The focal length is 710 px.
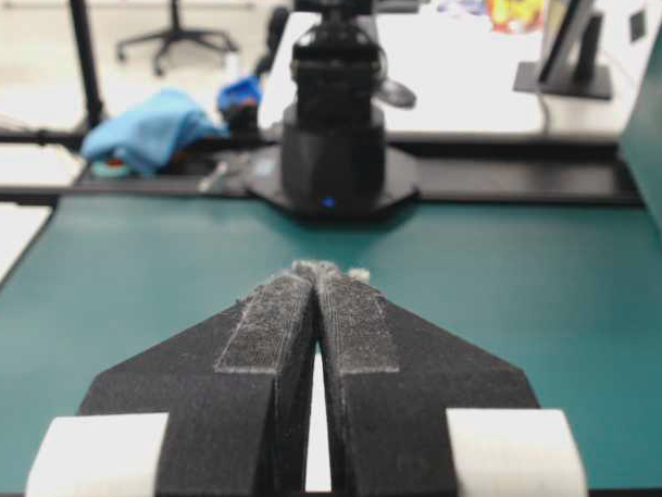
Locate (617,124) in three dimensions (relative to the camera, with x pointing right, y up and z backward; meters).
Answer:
(0.444, 0.192, -1.096)

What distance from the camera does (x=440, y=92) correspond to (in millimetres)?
1201

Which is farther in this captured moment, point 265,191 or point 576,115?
point 576,115

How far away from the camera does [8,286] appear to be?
0.658 meters

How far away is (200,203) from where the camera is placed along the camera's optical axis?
805 mm

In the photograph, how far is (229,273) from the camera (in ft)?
2.251

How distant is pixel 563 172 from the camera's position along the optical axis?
35.71 inches

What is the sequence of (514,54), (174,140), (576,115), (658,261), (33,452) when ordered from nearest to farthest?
(33,452) → (658,261) → (174,140) → (576,115) → (514,54)

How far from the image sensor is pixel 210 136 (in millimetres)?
917

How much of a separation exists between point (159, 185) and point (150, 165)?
42 millimetres

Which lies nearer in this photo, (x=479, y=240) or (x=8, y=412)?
(x=8, y=412)

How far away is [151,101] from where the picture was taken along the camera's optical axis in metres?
0.882

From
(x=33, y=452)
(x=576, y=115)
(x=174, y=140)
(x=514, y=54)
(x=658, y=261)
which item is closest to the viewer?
(x=33, y=452)

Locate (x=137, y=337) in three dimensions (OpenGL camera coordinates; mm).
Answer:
(-164, -76, -598)

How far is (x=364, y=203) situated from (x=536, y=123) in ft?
1.471

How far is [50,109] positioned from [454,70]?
2.238 m

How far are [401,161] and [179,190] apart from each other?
26.6cm

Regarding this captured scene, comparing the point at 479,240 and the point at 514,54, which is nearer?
the point at 479,240

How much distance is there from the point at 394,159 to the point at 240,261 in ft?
0.854

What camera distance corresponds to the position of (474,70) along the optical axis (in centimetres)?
132.2

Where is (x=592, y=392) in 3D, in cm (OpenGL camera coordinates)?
(20.7, -11.4, -55.7)

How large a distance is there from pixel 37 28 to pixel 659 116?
4.114m

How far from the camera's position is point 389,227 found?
0.772m
